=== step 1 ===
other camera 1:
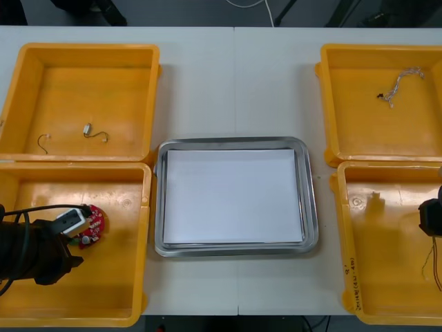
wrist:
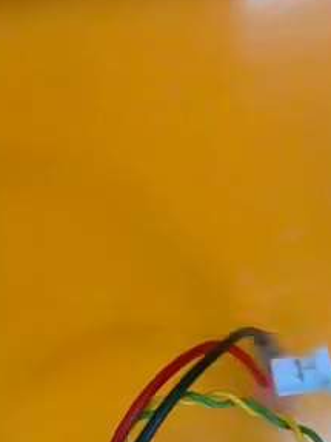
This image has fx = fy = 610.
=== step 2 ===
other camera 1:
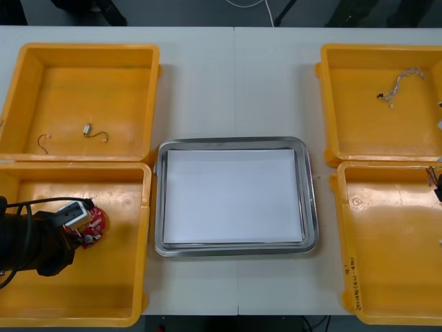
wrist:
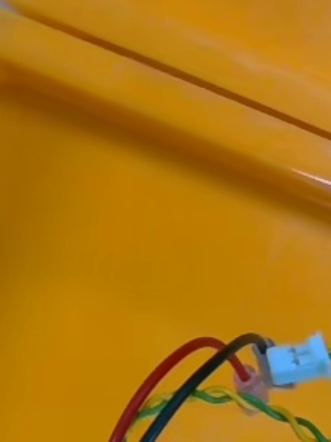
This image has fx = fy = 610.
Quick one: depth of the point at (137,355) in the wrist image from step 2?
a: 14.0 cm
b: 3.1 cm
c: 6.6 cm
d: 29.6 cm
d: 29.6 cm
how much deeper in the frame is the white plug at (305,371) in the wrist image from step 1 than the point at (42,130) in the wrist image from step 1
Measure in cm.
2.2 cm
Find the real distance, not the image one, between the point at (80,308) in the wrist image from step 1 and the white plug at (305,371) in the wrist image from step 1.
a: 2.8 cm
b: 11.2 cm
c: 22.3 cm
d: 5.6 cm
d: 5.6 cm
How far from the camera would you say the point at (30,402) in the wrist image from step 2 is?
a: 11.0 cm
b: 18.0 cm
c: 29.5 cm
c: 29.5 cm
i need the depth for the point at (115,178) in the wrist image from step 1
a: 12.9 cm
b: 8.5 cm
a: 12.9 cm
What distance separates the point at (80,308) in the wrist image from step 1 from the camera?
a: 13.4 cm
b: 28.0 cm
a: 13.4 cm
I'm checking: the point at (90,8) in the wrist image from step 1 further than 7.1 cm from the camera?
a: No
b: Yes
b: Yes
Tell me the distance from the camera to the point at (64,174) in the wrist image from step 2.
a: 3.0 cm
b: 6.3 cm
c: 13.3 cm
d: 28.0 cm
d: 28.0 cm
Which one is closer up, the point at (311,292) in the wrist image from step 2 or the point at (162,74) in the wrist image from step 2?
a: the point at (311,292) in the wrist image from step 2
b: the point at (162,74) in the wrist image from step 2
b: the point at (162,74) in the wrist image from step 2
